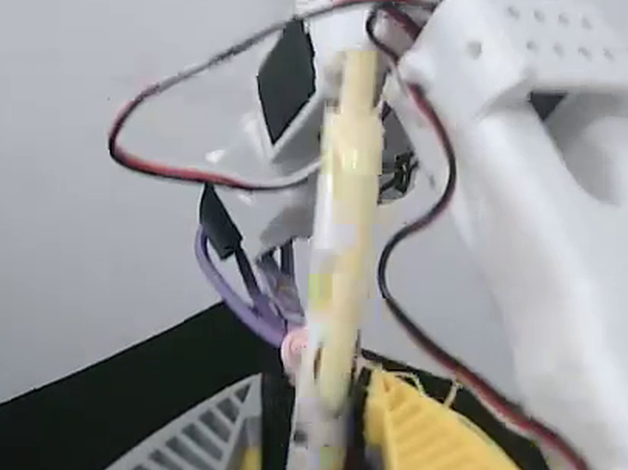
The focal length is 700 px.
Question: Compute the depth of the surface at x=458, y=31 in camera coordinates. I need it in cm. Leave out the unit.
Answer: 14.8

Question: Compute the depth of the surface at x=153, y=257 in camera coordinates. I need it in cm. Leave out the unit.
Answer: 78.9

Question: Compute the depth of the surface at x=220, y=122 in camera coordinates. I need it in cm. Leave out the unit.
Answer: 68.7

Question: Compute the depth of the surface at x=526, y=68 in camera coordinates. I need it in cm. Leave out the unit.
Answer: 13.9

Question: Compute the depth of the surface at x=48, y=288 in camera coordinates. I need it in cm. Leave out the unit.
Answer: 90.4

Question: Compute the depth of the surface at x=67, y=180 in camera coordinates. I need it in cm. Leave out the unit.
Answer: 81.9

